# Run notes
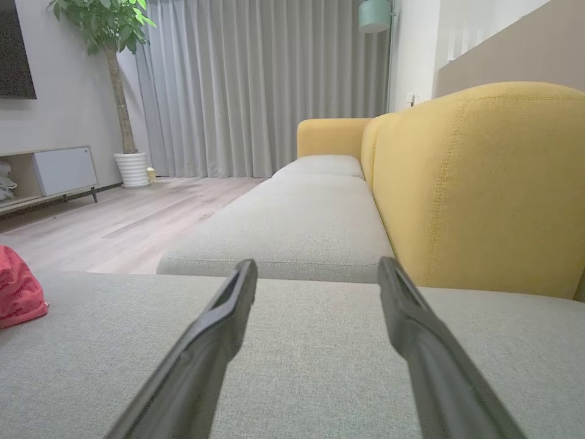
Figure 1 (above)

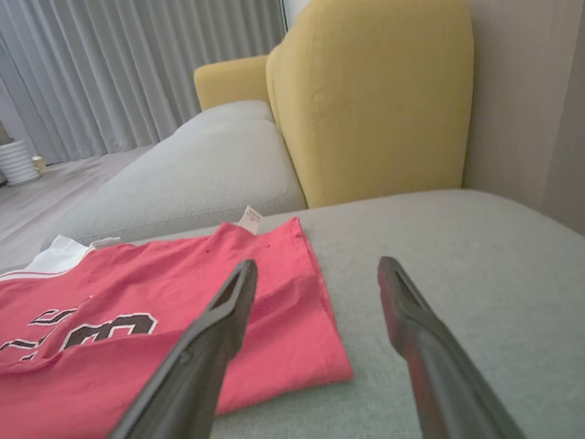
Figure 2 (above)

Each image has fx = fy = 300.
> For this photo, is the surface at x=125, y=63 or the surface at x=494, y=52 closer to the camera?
The surface at x=494, y=52
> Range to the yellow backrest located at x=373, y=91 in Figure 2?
0.49 m
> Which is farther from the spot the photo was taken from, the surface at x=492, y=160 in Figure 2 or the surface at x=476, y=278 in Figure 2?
The surface at x=492, y=160 in Figure 2
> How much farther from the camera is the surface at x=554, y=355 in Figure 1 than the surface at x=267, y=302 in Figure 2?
0.04 m
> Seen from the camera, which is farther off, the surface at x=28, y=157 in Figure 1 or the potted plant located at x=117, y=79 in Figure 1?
The potted plant located at x=117, y=79 in Figure 1
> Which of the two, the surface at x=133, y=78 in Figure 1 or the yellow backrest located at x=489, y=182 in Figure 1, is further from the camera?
The surface at x=133, y=78 in Figure 1
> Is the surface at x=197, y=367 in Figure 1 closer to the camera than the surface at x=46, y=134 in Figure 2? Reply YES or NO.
YES
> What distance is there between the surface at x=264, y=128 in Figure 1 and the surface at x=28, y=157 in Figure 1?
2.27 m
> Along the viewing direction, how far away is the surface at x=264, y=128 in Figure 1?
3.76 m
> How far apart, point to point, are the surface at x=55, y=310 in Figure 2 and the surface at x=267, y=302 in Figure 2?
0.22 m
